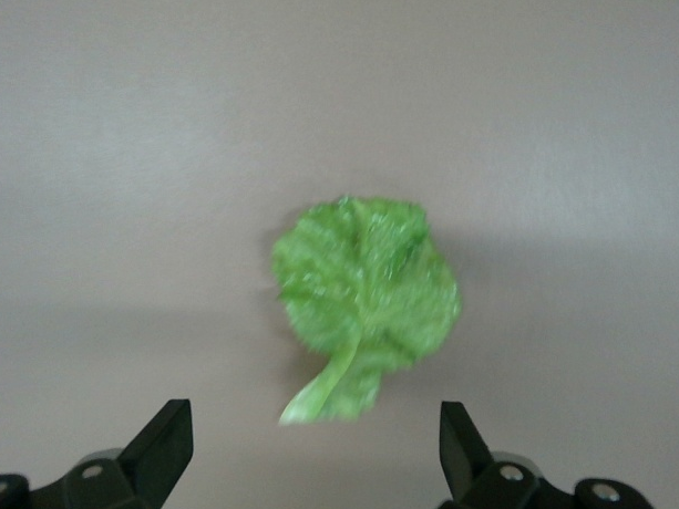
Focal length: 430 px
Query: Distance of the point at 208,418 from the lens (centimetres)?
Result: About 29.7 centimetres from the camera.
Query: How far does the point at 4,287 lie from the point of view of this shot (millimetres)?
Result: I'd say 273 millimetres.
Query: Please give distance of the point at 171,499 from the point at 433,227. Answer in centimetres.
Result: Estimated: 26.9 centimetres.
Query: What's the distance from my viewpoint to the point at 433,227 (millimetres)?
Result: Maybe 294 millimetres.
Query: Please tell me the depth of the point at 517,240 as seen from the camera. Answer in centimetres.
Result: Around 30.1 centimetres.
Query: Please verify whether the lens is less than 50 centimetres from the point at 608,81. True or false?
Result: true
